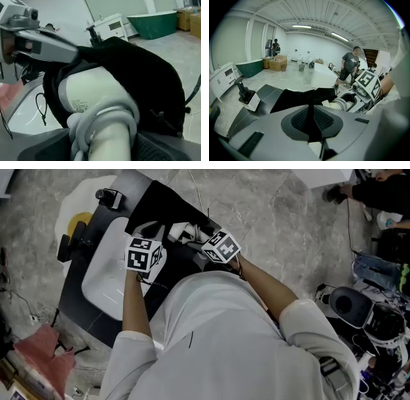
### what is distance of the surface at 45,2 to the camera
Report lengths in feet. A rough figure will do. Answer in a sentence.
It's about 8 ft away.

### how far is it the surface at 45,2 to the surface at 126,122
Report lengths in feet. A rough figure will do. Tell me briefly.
~12 ft

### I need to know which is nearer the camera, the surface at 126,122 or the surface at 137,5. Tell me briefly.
Going with the surface at 126,122.

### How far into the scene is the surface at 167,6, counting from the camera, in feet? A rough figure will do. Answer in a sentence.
It's 7 ft away.

